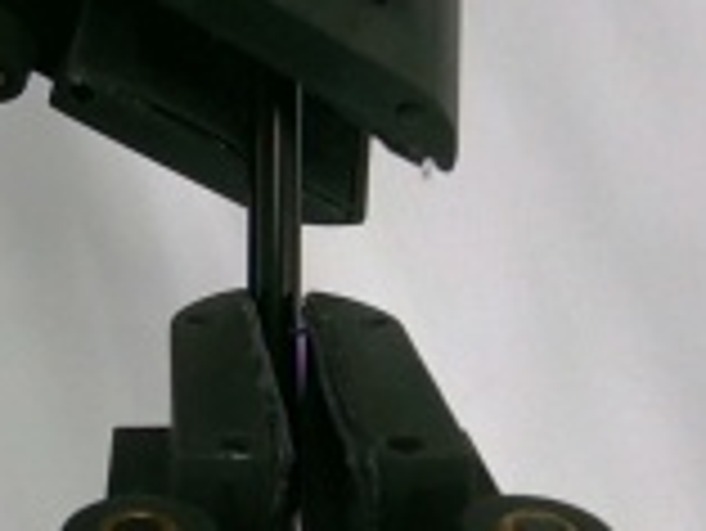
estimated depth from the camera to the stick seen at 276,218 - 0.091 m
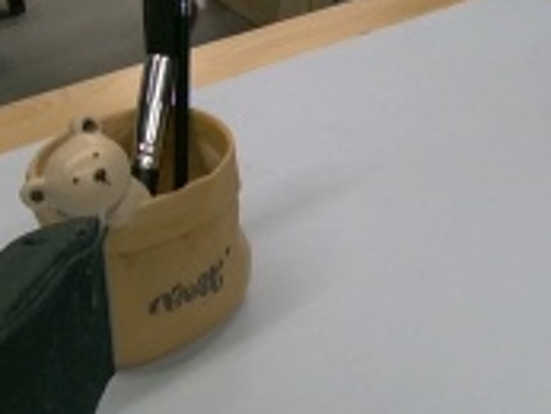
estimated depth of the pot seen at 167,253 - 0.253 m
